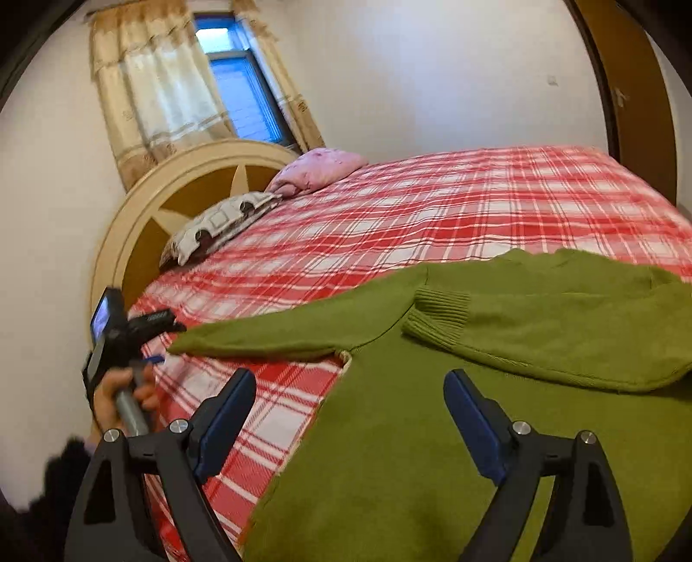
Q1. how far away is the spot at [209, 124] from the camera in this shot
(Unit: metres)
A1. Somewhere near 1.241 m.

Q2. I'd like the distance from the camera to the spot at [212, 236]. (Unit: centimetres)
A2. 101.0 cm from the camera.

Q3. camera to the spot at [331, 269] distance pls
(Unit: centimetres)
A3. It's about 51.5 cm away.

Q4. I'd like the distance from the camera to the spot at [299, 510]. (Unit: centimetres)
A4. 16.8 cm from the camera.

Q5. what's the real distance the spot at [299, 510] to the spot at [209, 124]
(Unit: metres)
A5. Approximately 1.858 m.

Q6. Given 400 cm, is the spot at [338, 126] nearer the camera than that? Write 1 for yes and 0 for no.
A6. 1

